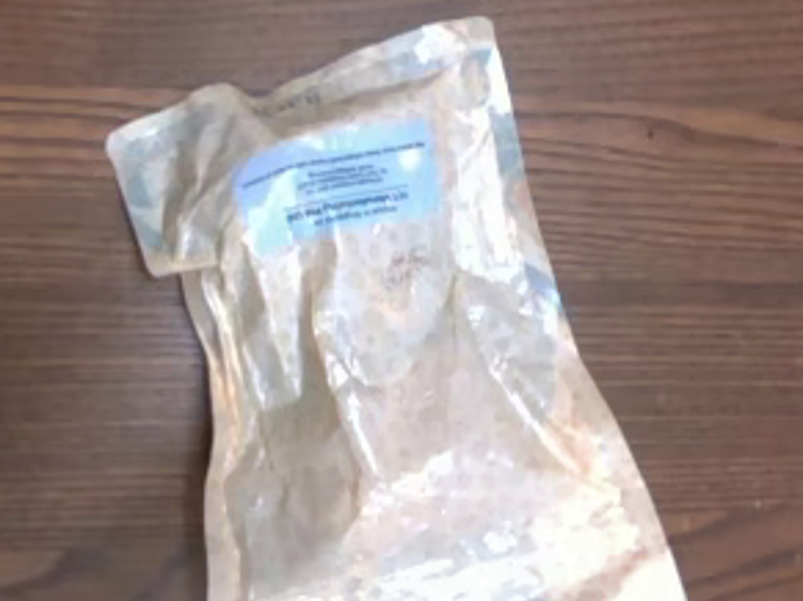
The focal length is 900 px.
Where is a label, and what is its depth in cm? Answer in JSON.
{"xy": [351, 175], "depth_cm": 30.8}
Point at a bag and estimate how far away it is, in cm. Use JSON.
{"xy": [442, 561], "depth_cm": 29.7}
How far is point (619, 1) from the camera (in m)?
0.372
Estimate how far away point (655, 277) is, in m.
0.360
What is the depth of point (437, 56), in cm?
33.7
